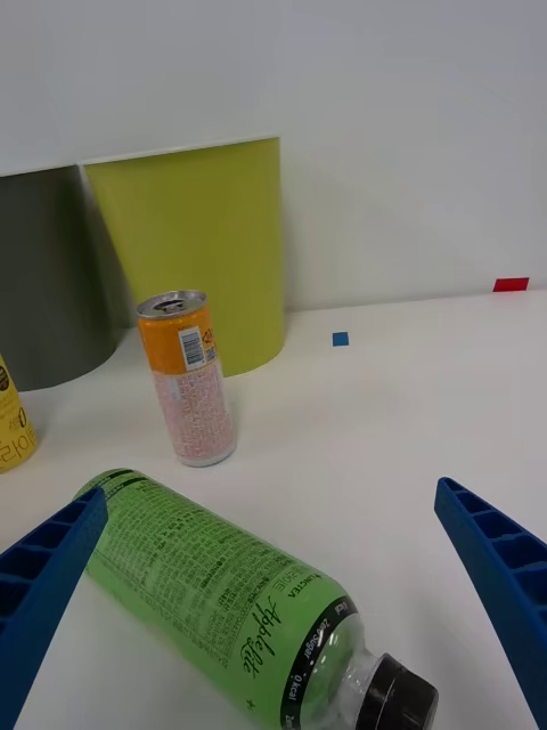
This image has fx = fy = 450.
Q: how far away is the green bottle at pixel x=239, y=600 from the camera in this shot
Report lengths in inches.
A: 7.4 inches, roughly.
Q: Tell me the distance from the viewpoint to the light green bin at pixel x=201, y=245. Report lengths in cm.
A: The camera is 41.5 centimetres from the light green bin at pixel x=201, y=245.
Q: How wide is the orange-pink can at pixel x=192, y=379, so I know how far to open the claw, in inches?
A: Maybe 1.9 inches.
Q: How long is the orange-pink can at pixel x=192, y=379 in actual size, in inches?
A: close to 5.5 inches
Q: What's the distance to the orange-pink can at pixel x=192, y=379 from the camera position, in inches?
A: 12.7 inches, roughly.
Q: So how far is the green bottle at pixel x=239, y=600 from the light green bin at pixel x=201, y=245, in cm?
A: About 31.4 centimetres, straight-line.
